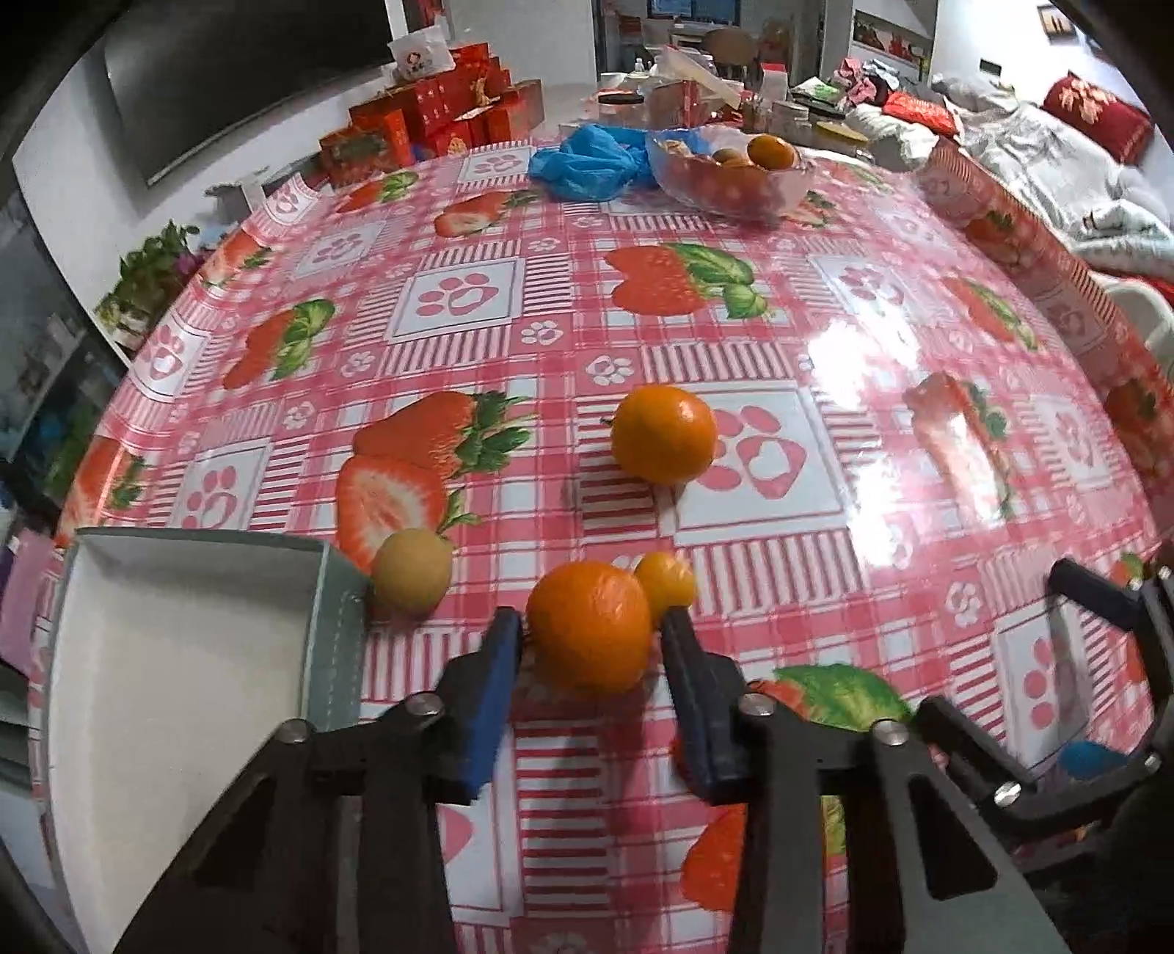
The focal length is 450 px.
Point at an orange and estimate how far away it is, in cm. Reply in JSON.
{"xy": [588, 624], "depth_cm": 9.8}
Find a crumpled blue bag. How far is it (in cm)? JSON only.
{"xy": [587, 158], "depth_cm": 27.3}
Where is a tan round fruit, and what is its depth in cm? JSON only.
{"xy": [412, 569], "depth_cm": 12.9}
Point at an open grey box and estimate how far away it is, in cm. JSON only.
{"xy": [334, 638], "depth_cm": 11.5}
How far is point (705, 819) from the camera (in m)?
0.105
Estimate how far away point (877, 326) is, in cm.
20.3
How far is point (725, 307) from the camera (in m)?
0.210
